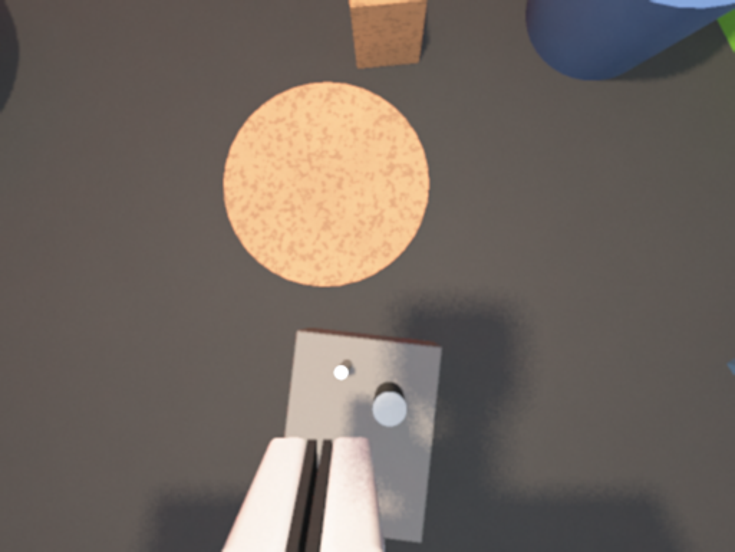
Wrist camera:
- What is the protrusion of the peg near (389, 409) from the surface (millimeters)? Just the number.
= 29
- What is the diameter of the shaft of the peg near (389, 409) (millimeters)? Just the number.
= 12
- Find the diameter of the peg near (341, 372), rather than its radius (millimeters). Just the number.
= 4
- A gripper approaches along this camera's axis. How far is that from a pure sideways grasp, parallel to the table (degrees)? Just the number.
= 86
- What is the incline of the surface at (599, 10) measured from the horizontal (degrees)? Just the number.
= 82
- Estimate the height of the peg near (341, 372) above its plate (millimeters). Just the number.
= 30
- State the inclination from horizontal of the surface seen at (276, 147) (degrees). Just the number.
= 0
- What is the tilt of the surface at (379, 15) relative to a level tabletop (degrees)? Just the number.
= 90
